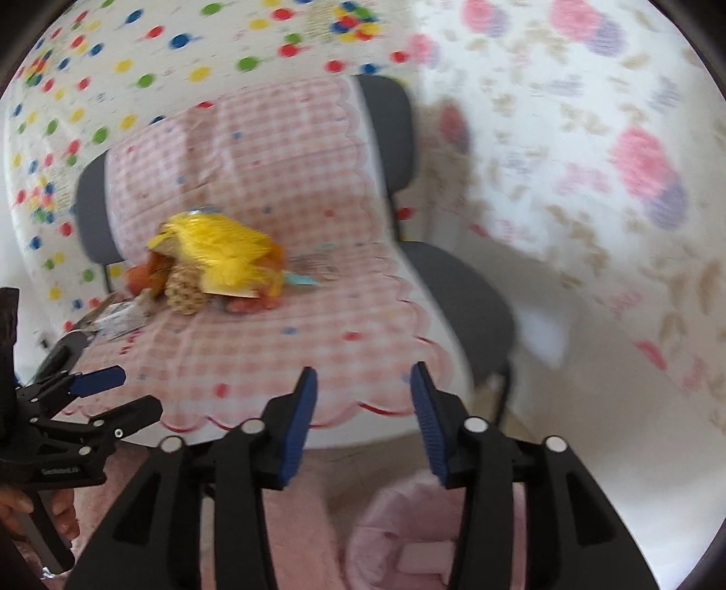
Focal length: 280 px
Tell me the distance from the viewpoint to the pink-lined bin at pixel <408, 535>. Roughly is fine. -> About 0.31 metres
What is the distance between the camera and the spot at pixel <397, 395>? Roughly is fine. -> About 0.24 metres
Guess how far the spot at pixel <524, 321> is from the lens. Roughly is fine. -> About 0.57 metres
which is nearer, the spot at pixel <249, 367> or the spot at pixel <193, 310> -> The spot at pixel <249, 367>
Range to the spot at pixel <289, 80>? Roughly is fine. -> About 0.51 metres
